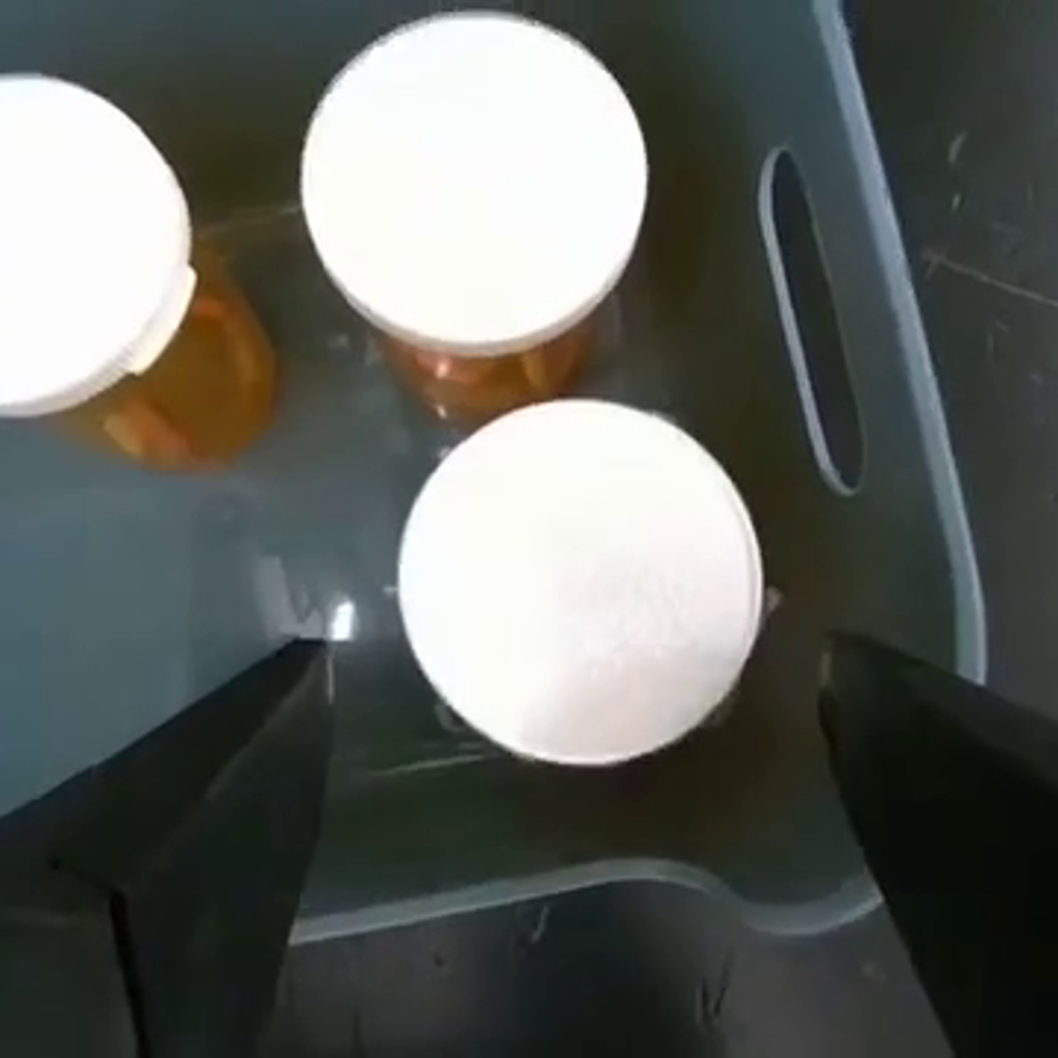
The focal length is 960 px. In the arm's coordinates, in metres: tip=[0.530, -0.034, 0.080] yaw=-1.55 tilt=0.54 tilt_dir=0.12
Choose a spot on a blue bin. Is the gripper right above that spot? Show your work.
Blue bin: at (862, 351)
Going straight down, the gripper lands at: (598, 680)
Gap right in the picture ≈ 0.030 m
Gap up in the picture ≈ 0.036 m
Picture right, in the arm's axes = (cos(yaw), sin(yaw)) = (cos(-1.55), sin(-1.55)) = (0.021, -1.000)
Picture up, in the arm's axes = (-sin(yaw), cos(yaw)) = (1.000, 0.021)
Move = gap right × picture right + gap up × picture up = 0.030 × (0.021, -1.000) + 0.036 × (1.000, 0.021) = (0.037, -0.029) m
Target = tip + move = (0.530, -0.034) + (0.037, -0.029) = (0.567, -0.063) m
Distance to move = √(0.037² + (-0.029)²) = 0.047 m
Lined up (within 0.02 m)? 0.047 ≥ 0.02, so no
